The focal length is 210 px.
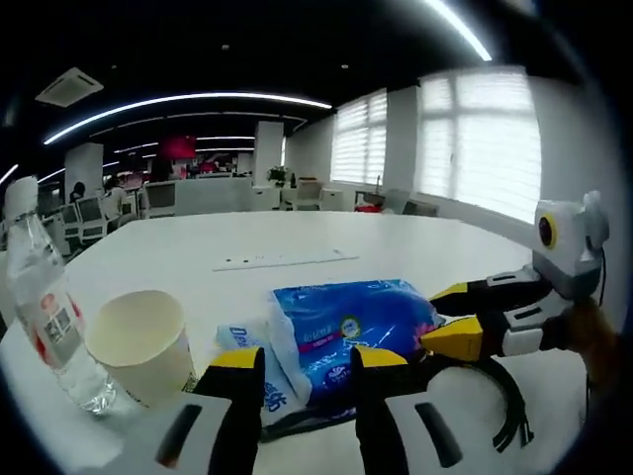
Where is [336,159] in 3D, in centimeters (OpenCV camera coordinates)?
(48.1, -191.5, 407.4)

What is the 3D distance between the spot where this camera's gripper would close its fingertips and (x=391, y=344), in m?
0.070

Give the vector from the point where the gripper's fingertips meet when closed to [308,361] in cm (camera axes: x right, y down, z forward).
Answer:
(-0.1, 2.2, 0.0)

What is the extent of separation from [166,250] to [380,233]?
2.180 ft

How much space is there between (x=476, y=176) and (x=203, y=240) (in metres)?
2.443

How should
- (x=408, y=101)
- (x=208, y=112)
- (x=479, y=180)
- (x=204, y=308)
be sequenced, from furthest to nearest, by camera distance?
(x=208, y=112) → (x=408, y=101) → (x=479, y=180) → (x=204, y=308)

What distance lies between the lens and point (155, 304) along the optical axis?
112 millimetres

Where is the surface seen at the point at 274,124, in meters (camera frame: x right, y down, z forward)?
(-0.983, -3.176, 4.474)

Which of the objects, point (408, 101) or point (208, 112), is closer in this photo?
point (408, 101)

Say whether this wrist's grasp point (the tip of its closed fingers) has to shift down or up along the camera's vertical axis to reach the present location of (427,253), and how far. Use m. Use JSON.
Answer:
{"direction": "up", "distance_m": 0.043}

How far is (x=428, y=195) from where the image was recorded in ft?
7.340

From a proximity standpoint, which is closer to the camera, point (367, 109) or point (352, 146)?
point (367, 109)

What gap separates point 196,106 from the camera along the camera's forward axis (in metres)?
3.030

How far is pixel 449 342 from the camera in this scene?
11.6 centimetres

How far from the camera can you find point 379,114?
278.4 centimetres

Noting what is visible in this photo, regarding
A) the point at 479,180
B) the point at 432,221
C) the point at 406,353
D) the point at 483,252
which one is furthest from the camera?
the point at 479,180

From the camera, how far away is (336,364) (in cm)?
12.5

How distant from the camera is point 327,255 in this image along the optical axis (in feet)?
1.483

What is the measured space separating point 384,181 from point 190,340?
320.9 cm

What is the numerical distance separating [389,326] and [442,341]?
0.046 meters

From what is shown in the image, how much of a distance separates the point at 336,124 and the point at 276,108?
1.436 metres

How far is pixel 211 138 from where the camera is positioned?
170.00 inches

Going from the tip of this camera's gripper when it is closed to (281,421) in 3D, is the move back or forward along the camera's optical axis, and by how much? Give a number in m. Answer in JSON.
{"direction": "back", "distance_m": 0.023}

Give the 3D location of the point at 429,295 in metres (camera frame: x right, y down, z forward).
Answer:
(0.196, 0.075, 0.310)

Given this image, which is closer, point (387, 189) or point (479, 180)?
point (479, 180)

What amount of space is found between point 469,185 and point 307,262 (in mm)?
2269

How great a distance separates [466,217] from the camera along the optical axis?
1.790m
